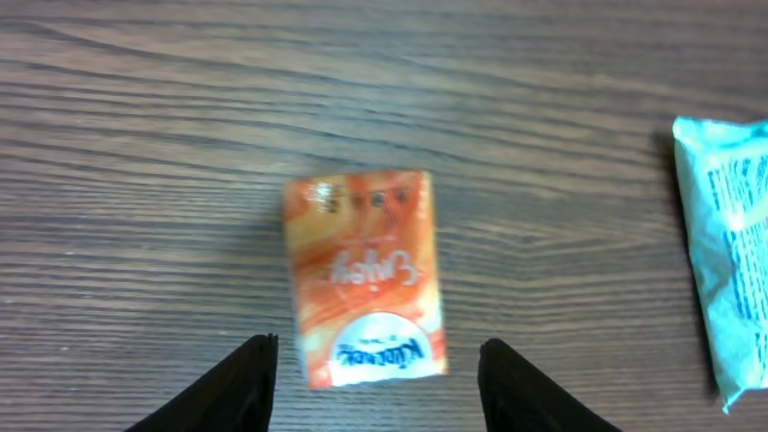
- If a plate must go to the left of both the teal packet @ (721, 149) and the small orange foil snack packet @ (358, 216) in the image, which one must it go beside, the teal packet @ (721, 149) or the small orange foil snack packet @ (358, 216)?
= the small orange foil snack packet
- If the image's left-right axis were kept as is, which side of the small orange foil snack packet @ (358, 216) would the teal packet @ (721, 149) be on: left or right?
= right
